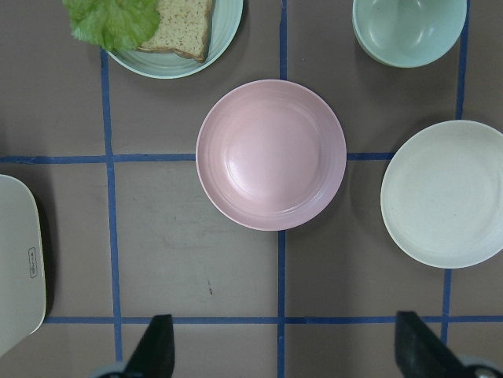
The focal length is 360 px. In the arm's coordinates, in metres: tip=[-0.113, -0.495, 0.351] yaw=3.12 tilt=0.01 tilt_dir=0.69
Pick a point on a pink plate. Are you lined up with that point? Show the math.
Pink plate: at (271, 146)
Going straight down, the gripper lands at: (265, 201)
Error right in the image ~ 0.009 m
Error up in the image ~ 0.078 m
Image right, in the arm's axes = (cos(yaw), sin(yaw)) = (cos(3.12), sin(3.12)) = (-1.000, 0.022)
Image up, in the arm's axes = (-sin(yaw), cos(yaw)) = (-0.022, -1.000)
Move = error right * image right + error up * image up = 0.009 * (-1.000, 0.022) + 0.078 * (-0.022, -1.000) = (-0.011, -0.078) m
Goal = tip + move = (-0.113, -0.495) + (-0.011, -0.078) = (-0.124, -0.573) m
Length of the move = sqrt((-0.011)**2 + (-0.078)**2) = 0.079 m
Lined up (within 0.02 m)? 0.079 >= 0.02, so no
